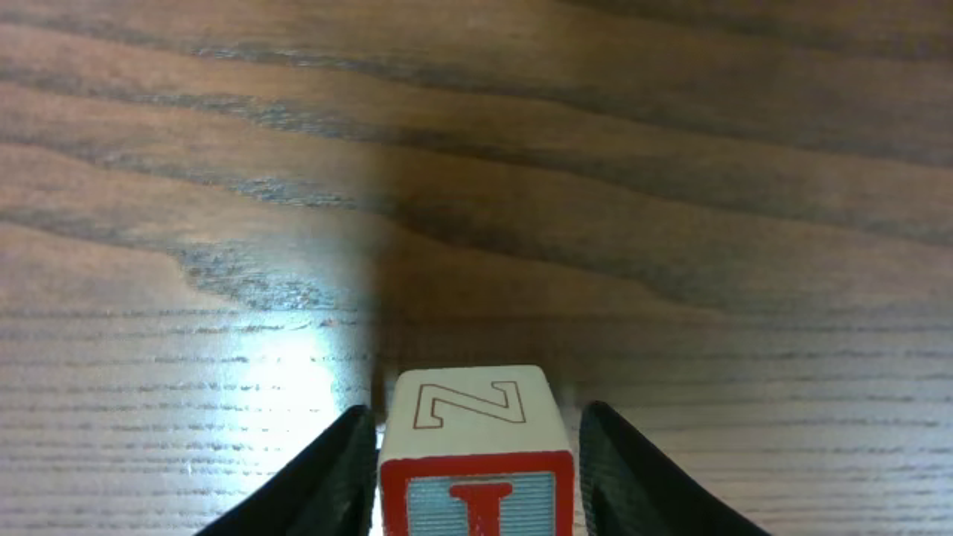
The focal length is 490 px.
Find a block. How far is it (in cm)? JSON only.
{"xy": [478, 474], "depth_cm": 7.2}
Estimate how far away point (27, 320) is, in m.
0.096
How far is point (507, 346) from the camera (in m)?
0.100
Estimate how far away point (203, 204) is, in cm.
9.2
